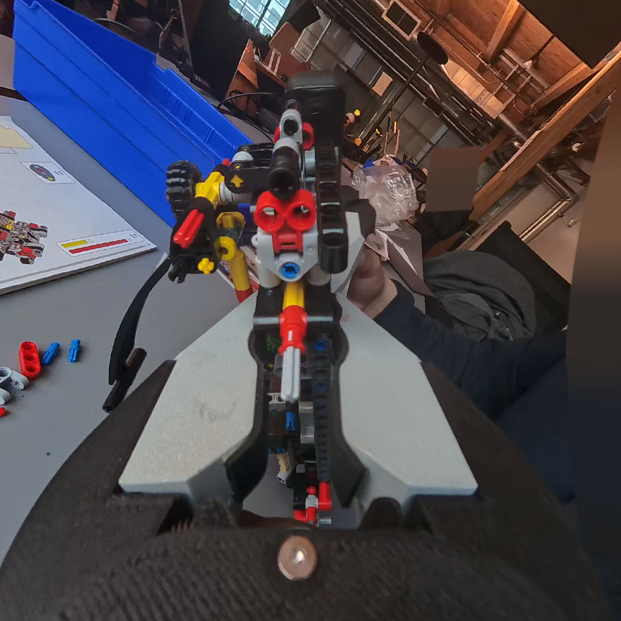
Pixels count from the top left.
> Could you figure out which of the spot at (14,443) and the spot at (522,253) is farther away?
the spot at (522,253)
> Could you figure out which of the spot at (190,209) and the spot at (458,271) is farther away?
the spot at (458,271)
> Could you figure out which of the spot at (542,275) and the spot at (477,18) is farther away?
the spot at (477,18)
